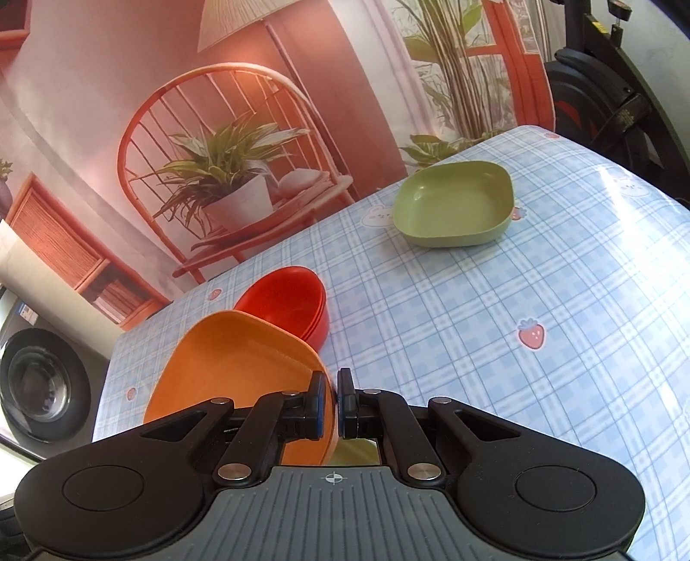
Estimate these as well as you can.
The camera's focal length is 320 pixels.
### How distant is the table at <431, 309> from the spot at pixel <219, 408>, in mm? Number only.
261

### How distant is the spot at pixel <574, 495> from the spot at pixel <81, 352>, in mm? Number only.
1700

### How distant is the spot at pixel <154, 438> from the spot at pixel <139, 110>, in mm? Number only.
598

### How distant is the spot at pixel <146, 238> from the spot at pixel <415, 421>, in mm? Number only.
727

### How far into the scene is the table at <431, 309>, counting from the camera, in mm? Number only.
310

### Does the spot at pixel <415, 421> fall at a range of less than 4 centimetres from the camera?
no

